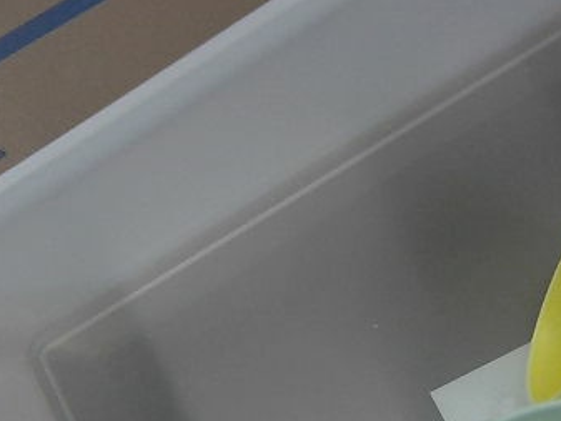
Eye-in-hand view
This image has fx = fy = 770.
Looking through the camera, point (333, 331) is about 27.9 cm away.
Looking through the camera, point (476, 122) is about 28.7 cm away.
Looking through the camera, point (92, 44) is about 32.7 cm away.
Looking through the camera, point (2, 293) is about 27.9 cm away.
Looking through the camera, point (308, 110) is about 29.8 cm away.
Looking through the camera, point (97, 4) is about 33.1 cm away.
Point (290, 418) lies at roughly 27.4 cm from the camera.
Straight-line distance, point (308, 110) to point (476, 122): 6.2 cm.
